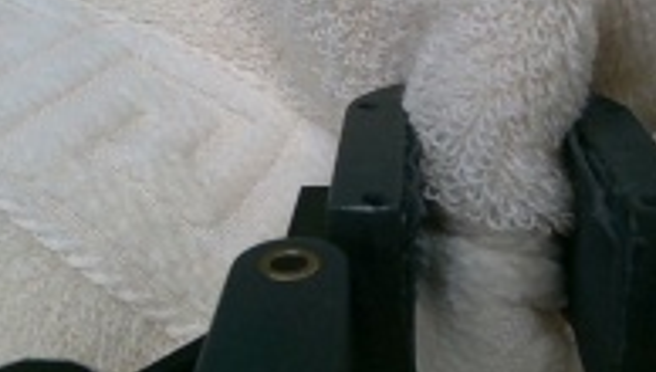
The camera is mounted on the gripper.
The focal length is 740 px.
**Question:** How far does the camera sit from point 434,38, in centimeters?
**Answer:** 8.8

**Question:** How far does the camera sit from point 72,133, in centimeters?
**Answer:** 10.8

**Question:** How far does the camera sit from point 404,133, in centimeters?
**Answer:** 8.5

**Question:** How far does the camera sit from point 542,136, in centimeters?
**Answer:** 8.1

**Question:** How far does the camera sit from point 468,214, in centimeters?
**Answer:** 8.3

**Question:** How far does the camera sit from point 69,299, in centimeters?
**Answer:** 9.5

